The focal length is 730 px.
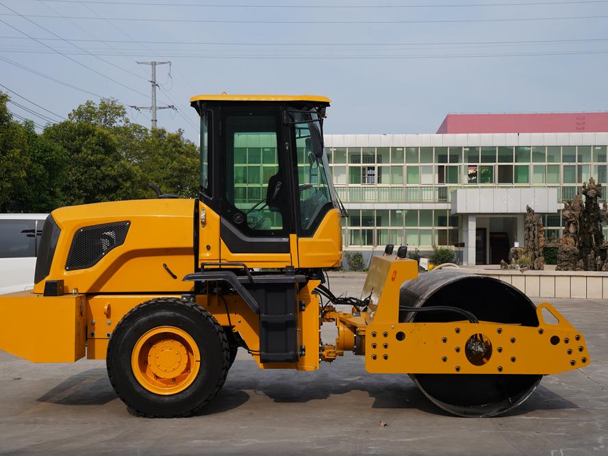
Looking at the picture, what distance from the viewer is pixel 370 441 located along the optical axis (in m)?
6.13

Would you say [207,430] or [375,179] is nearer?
[207,430]

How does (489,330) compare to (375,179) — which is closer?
(489,330)

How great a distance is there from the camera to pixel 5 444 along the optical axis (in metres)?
6.05

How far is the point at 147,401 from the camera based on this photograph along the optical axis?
686 cm

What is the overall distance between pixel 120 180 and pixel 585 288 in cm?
2308

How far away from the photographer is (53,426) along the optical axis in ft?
21.8

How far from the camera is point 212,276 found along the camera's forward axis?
22.7 feet

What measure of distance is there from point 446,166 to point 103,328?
38.8 meters

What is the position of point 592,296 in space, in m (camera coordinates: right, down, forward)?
(8.21, 1.96, 20.89)

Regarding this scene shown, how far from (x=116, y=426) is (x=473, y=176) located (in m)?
39.6

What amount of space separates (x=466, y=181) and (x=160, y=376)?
128ft

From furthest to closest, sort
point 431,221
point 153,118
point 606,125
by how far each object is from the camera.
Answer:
1. point 153,118
2. point 606,125
3. point 431,221

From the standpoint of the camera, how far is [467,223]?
138 feet

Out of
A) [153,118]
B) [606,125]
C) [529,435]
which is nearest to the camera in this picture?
[529,435]

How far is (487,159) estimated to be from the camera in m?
44.1

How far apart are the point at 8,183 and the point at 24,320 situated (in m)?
17.9

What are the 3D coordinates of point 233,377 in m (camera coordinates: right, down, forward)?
(-0.87, 1.84, 9.00)

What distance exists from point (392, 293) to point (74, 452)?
10.3 feet

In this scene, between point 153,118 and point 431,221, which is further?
point 153,118

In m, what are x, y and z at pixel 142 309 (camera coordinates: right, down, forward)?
(-1.52, 0.77, 6.91)

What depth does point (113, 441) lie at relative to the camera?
6.14 meters

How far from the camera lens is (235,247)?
7.15 meters
